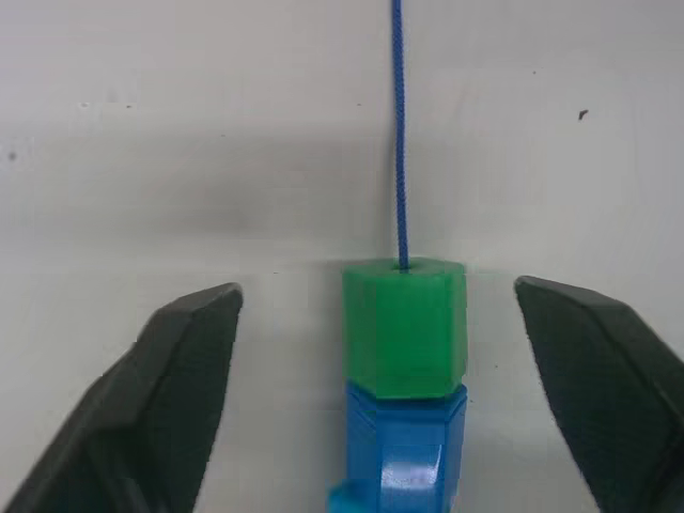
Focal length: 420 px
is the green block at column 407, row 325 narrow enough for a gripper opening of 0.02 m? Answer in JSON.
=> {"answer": false}
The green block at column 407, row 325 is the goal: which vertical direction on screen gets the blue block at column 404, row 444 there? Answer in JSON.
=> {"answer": "up"}
